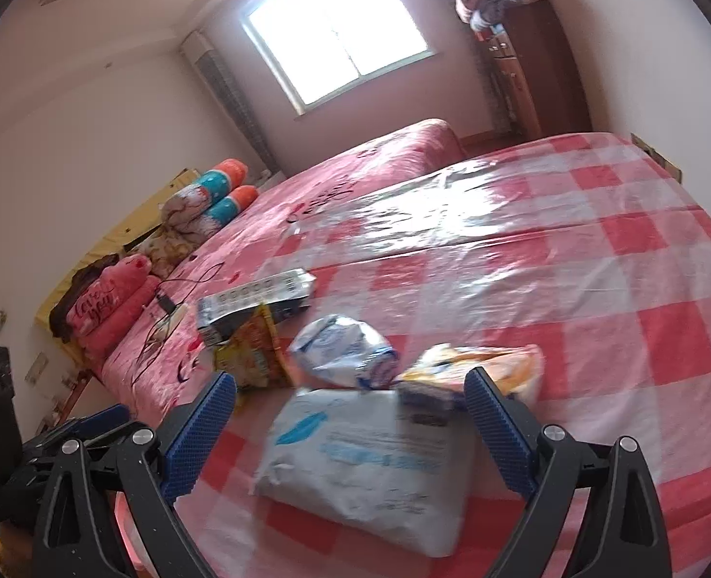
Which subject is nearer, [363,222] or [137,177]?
[363,222]

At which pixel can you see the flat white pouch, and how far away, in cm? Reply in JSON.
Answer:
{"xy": [374, 464], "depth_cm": 13.6}

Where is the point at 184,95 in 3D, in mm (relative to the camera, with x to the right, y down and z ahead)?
(-1764, -2005, 2221)

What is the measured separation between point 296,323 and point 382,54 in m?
2.676

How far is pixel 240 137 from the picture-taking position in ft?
8.956

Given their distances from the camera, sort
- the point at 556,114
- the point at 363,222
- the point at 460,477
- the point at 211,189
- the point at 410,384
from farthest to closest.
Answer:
1. the point at 211,189
2. the point at 556,114
3. the point at 363,222
4. the point at 410,384
5. the point at 460,477

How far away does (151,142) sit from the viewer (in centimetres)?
198.3

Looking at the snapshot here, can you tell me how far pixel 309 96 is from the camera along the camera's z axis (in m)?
2.473

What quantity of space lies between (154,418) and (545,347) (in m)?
0.765

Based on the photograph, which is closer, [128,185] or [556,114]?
[556,114]

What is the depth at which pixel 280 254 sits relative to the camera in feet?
1.560

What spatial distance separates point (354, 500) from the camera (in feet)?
0.404

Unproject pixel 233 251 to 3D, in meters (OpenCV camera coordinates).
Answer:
(-0.498, -0.153, 1.138)

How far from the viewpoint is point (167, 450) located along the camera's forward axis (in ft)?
0.202

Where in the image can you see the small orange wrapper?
(476,363)

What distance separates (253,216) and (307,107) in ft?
5.435

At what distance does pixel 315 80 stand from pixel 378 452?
10.000 ft

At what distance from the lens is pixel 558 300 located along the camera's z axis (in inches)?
6.75

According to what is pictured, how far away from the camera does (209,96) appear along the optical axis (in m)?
2.462
